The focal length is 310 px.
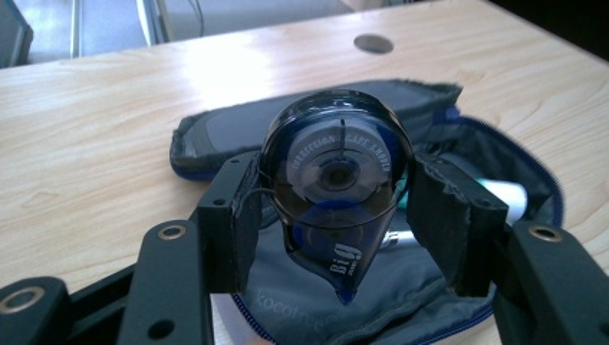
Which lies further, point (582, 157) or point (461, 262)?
point (582, 157)

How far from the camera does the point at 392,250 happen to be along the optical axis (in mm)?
192

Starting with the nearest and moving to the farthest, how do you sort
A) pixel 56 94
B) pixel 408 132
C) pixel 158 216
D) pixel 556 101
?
pixel 158 216 → pixel 408 132 → pixel 56 94 → pixel 556 101

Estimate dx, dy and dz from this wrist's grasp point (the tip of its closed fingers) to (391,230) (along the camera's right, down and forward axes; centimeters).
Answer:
(4.7, 3.6, 9.2)

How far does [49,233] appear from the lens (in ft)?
0.649

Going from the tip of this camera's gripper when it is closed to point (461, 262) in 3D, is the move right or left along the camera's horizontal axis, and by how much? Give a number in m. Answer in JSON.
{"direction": "right", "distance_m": 0.026}

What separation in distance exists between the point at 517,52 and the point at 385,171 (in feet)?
1.363

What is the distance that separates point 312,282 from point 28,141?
25.2 cm

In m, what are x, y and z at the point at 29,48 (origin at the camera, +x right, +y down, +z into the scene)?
(-1.242, -0.562, 1.398)

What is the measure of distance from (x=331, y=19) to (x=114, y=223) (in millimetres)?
363

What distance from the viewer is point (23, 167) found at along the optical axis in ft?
0.757

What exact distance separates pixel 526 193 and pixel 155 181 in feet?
0.854

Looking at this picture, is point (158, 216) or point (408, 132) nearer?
point (158, 216)

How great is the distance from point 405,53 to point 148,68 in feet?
0.955

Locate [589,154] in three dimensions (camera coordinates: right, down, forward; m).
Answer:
(0.254, -0.016, 0.276)

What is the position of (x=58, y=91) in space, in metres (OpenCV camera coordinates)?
(-0.233, -0.077, 0.292)

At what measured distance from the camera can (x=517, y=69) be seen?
1.197ft

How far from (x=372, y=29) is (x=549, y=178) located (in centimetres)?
29.4

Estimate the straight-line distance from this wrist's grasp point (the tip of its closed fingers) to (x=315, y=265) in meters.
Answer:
0.034

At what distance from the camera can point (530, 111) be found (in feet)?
1.026

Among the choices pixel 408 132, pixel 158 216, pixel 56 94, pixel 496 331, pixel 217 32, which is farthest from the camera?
pixel 217 32

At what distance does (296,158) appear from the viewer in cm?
9.3

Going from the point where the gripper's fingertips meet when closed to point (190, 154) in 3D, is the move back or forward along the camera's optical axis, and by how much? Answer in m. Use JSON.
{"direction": "forward", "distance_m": 0.095}

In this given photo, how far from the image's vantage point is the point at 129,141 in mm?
254

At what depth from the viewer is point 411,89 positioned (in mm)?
263

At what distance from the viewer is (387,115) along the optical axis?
0.093 m

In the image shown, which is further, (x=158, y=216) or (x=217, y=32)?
(x=217, y=32)
